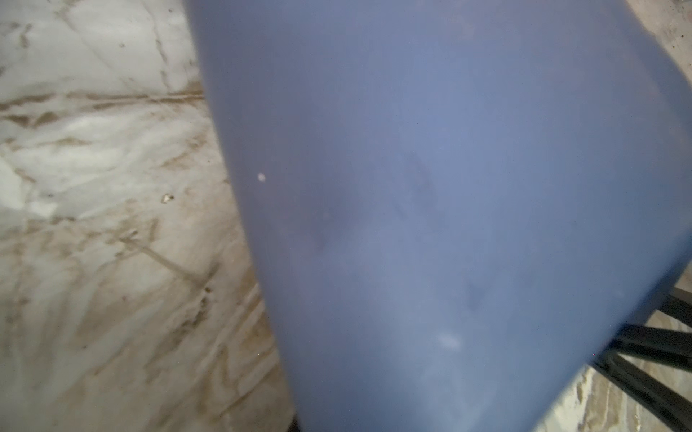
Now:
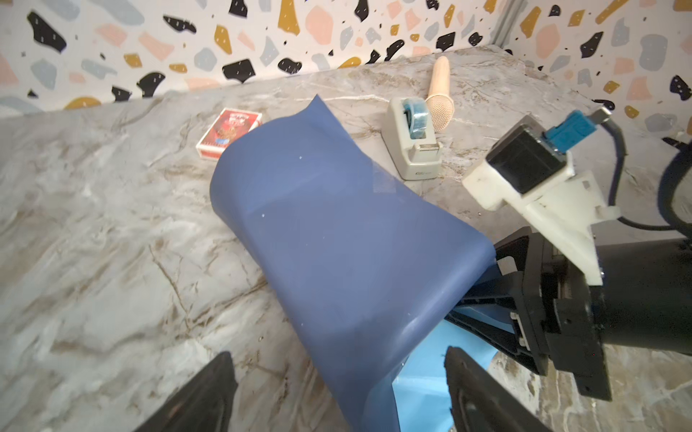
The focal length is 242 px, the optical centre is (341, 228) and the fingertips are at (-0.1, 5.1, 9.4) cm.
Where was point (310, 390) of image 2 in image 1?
[253, 322]
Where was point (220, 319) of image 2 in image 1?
[74, 127]
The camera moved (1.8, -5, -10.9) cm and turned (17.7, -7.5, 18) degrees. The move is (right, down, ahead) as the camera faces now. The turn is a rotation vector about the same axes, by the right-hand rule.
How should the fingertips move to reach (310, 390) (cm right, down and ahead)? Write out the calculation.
Same point in image 1: (253, 322)
Lens distortion: small, but non-square pixels can throw off triangulation
Estimated depth ≈ 19.1 cm
Right of the camera ≈ -2.5 cm
Down from the camera ≈ 11.9 cm
Offset = (right, down, depth) - fingertips = (-2.5, 11.9, 19.1) - (-0.1, 5.1, 9.4) = (-2.4, 6.8, 9.7) cm
Between the fingers? no
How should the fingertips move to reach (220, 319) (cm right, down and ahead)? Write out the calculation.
Same point in image 1: (74, 127)
Lens distortion: small
With the camera's turn undone = (74, 127) rotated by (-17.7, 7.5, -18) degrees = (136, 281)
Parallax in x = 136 - 220 = -84 px
Pixels from centre = 136 - 341 = -205 px
Depth = (focal length · move right - pixels from centre · move ahead) / parallax = (242 · 1.8 - (-205) · (-10.9)) / (-84) = (435.6 - 2234.5) / (-84) = -1798.9 / (-84) = 21.4 cm
Right of the camera ≈ -10.8 cm
Down from the camera ≈ 7.5 cm
Offset = (right, down, depth) - fingertips = (-10.8, 7.5, 21.4) - (-0.1, 5.1, 9.4) = (-10.7, 2.4, 12.0) cm
Between the fingers? no
